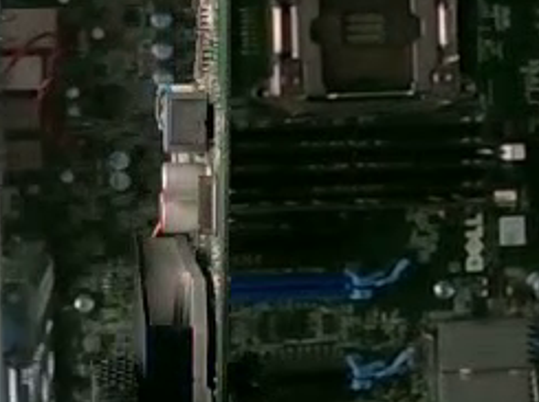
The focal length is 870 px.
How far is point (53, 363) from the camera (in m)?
0.387
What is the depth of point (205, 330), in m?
0.138
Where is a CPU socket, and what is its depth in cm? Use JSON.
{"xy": [359, 14], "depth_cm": 39.2}
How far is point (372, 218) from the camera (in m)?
0.395
